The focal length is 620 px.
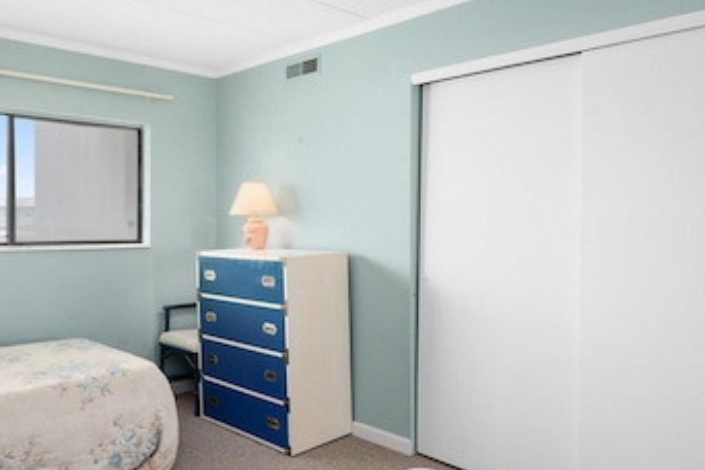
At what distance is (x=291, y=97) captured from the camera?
4.00 m

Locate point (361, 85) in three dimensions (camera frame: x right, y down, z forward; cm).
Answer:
(4, -87, 360)

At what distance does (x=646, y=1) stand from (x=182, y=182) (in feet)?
10.0

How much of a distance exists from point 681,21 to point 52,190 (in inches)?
160

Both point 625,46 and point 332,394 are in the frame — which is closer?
point 625,46

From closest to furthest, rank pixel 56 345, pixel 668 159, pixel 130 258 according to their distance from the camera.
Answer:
1. pixel 668 159
2. pixel 56 345
3. pixel 130 258

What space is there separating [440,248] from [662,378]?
3.83 ft

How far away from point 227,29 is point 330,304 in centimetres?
173

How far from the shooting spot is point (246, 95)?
4.34m

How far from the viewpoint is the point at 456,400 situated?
10.8ft

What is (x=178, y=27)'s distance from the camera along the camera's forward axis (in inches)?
138

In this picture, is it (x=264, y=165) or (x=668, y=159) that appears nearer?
(x=668, y=159)

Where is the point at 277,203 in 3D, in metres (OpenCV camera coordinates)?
(-0.52, -0.22, 4.12)

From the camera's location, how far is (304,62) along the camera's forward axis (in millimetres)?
3884

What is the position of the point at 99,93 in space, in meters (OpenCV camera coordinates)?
(-1.68, -0.94, 3.92)

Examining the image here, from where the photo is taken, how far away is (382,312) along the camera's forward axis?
3568 mm

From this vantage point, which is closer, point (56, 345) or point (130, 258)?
point (56, 345)

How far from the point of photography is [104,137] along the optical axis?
4531 millimetres

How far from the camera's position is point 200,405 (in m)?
3.94

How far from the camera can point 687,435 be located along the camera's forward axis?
2.54m

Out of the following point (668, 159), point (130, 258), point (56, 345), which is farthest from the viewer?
point (130, 258)

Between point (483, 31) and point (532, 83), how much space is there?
1.19ft

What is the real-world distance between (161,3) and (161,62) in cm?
119
